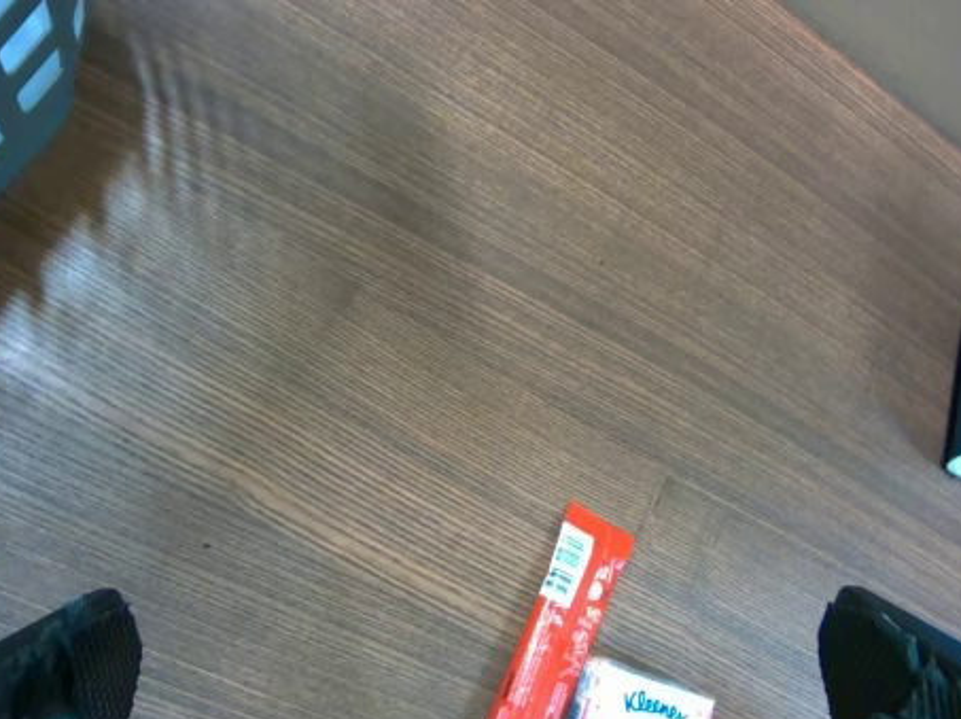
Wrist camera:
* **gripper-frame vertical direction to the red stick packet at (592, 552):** down
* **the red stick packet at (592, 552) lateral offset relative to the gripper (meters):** right by 0.047
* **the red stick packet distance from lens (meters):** 0.300
